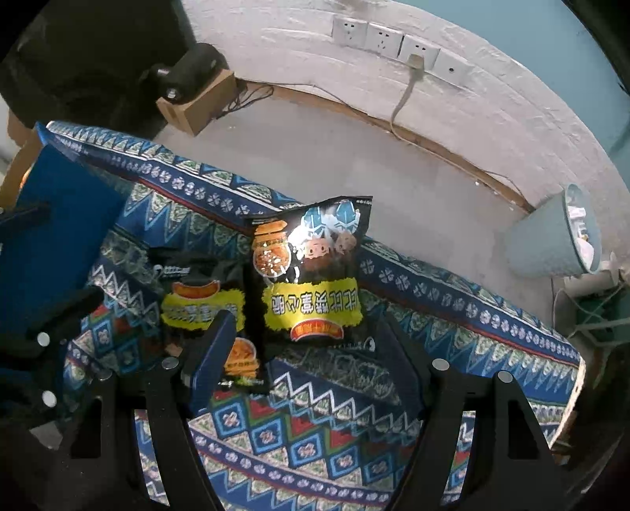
Where along the depth axis is the patterned blue cloth at (299, 440), counting from the camera? Reply in plain English. -> By my estimate, the patterned blue cloth at (299, 440) is 161mm from the camera.
Assess if the point at (389, 140) is at a larger distance from the camera than the point at (232, 273). (Y/N) -> Y.
Which object, the point at (284, 182) or the point at (250, 409), has more distance to the camera? Reply in plain English. -> As for the point at (284, 182) and the point at (250, 409), the farther away is the point at (284, 182).
Please compare the point at (449, 318) and the point at (476, 221) and say which is nearer to the camera. Reply in plain English. -> Of the point at (449, 318) and the point at (476, 221), nearest the camera position is the point at (449, 318).
Please report the distance between the lens and the point at (390, 416). Reply in plain English. -> The camera is separated from the point at (390, 416) by 159mm.
